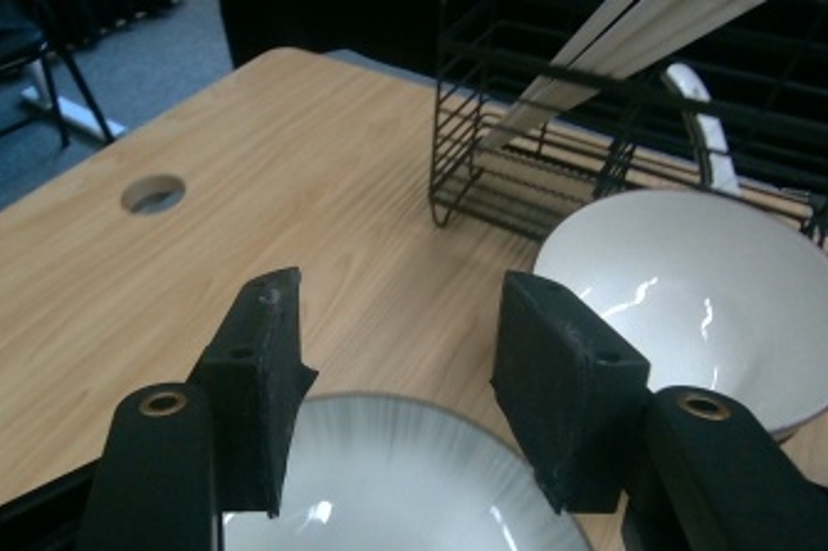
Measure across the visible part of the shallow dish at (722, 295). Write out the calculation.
Actual span: about 10.9 cm
Edges: (614, 196), (823, 405)
Apparent span = sqrt((823 - 614)^2 + (405 - 196)^2) = 296 px
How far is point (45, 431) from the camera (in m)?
0.281
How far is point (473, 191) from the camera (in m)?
0.392
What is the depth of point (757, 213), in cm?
22.4
